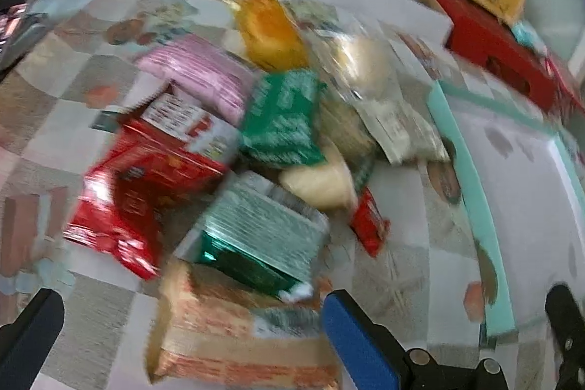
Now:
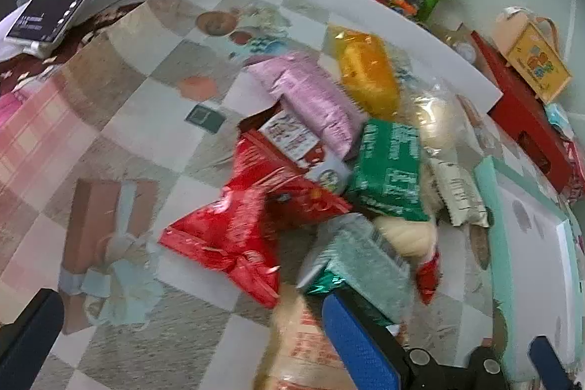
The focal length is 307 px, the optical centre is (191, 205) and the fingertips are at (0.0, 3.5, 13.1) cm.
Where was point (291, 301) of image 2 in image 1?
[177, 272]
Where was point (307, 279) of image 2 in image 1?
[188, 247]
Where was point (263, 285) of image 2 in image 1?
[139, 259]
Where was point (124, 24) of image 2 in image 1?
[33, 57]
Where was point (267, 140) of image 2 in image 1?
[146, 124]
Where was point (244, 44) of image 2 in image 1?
[149, 43]
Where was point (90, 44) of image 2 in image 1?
[4, 83]
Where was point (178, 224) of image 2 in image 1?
[73, 218]
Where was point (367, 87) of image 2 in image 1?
[265, 46]
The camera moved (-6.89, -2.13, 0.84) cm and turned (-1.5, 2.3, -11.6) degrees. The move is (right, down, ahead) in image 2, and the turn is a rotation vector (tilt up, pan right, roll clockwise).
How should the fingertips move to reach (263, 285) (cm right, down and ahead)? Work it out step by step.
Same point in image 1: (139, 259)
Lens distortion: small
Corrected for the turn = (139, 259) rotated by (1.5, -2.3, 11.6) degrees = (117, 238)
Shift in x = 117 - 263 = -146 px
Pixels from centre = 117 - 191 = -74 px
Depth = (focal length · move right - pixels from centre · move ahead) / shift = (307 · (-6.89) - (-74) · 0.84) / (-146) = (-2115.23 - (-62.16)) / (-146) = -2053.07 / (-146) = 14.1 cm
Right of the camera ≈ 3.5 cm
Down from the camera ≈ 3.8 cm
From the fingertips = (right, down, depth) - fingertips = (3.5, 3.8, 14.1) - (0.0, 3.5, 13.1) = (3.5, 0.3, 1.0) cm
Is that point where the fingertips would close? maybe
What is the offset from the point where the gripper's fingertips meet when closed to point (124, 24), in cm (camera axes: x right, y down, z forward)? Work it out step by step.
Same point in image 1: (33, 57)
Lens distortion: too large to triangulate
Estimated depth ≈ 21.3 cm
Right of the camera ≈ -5.4 cm
Down from the camera ≈ -14.6 cm
From the fingertips = (right, down, depth) - fingertips = (-5.4, -14.6, 21.3) - (0.0, 3.5, 13.1) = (-5.4, -18.1, 8.2) cm
Is that point where the fingertips would close? no
